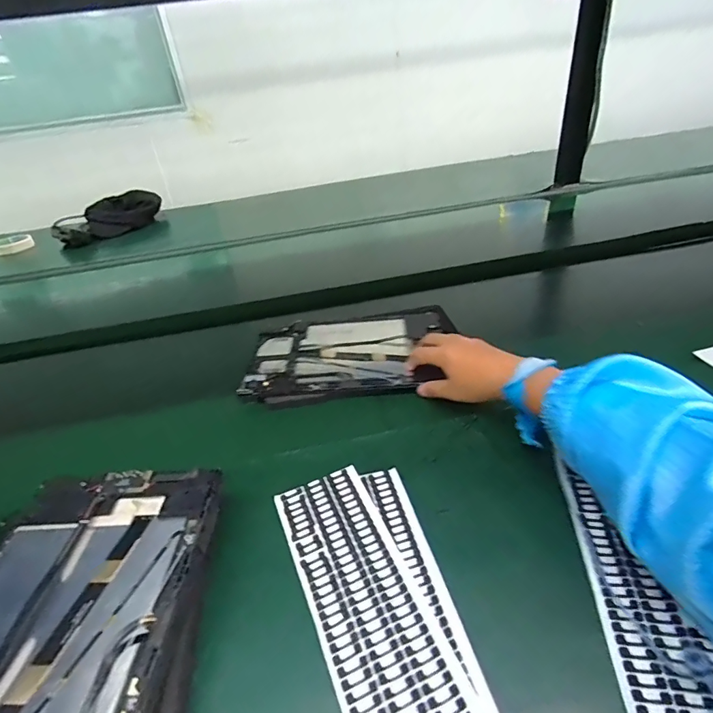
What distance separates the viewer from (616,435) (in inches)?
11.42

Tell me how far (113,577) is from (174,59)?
202.4cm

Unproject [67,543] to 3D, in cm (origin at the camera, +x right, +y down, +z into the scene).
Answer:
(-20.4, 13.2, 30.6)

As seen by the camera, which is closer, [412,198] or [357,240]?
[357,240]

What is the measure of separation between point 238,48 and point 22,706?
2.02 metres

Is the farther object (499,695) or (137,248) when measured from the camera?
(137,248)

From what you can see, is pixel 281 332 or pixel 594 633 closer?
pixel 594 633

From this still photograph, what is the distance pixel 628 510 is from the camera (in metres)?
0.27

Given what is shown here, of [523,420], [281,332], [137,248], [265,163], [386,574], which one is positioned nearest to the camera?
[386,574]

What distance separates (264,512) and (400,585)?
12.6 cm

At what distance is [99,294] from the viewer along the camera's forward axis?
1.71 meters

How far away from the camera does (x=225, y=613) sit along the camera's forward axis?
0.975 feet

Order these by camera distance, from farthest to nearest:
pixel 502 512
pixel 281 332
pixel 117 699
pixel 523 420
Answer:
pixel 281 332, pixel 523 420, pixel 502 512, pixel 117 699

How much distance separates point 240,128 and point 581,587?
2.11m

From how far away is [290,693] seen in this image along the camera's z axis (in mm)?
254

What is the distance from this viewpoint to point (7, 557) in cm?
30.3

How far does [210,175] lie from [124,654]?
2146 millimetres

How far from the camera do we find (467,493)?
1.157ft

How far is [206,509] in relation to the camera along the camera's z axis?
1.030 feet

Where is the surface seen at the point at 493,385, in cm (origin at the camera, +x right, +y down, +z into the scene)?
(12.9, 2.7, 40.5)

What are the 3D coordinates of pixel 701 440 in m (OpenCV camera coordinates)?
(0.207, 0.050, 0.260)

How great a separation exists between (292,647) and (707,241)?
2.969 ft

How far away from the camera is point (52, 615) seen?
0.27 meters
